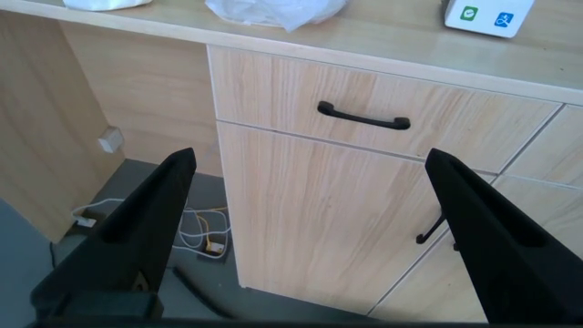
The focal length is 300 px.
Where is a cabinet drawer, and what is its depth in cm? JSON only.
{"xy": [478, 124], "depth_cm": 37.7}
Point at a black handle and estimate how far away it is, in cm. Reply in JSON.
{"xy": [402, 123], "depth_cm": 38.6}
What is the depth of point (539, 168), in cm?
40.7
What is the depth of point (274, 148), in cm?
48.4
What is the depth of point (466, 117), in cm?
37.4
